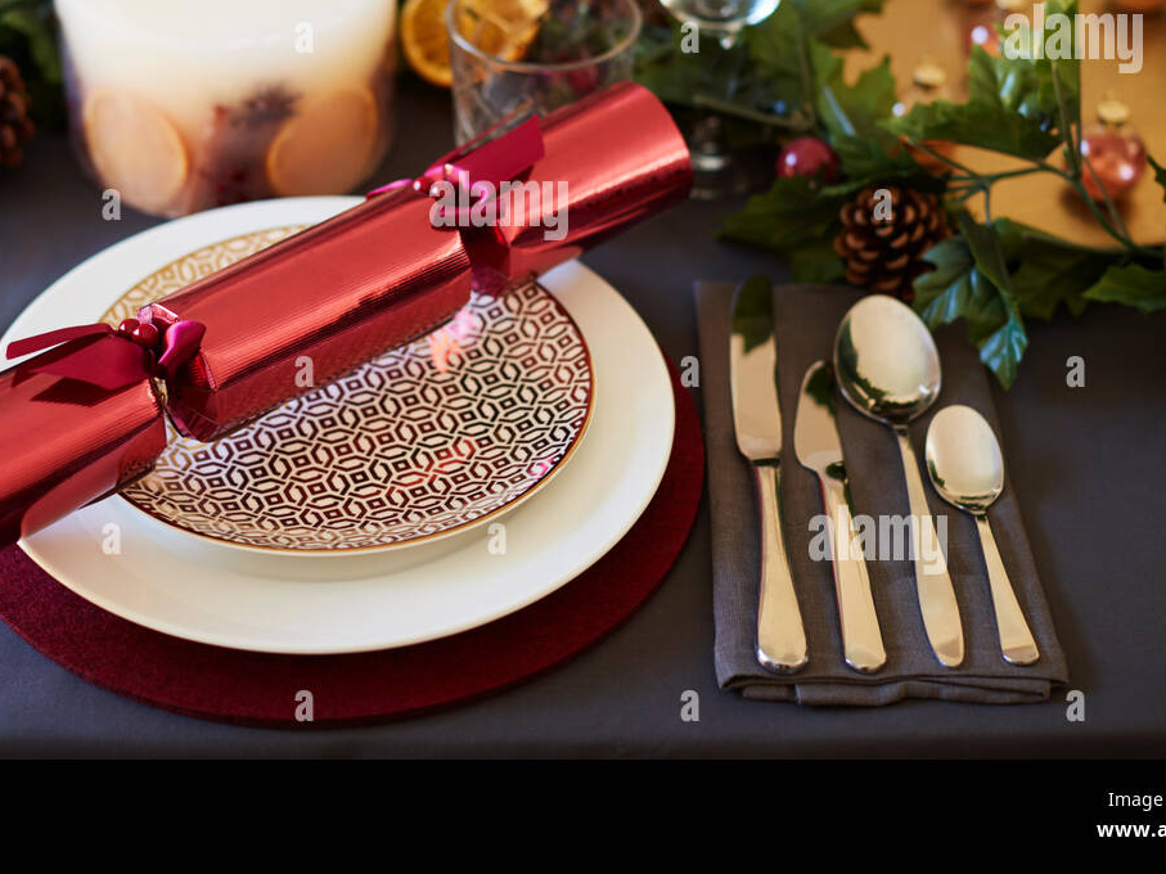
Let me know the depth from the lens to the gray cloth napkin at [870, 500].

88.5 cm

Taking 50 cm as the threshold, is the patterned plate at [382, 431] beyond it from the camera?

Yes

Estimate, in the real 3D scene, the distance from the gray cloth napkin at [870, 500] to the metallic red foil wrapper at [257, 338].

24.8 cm

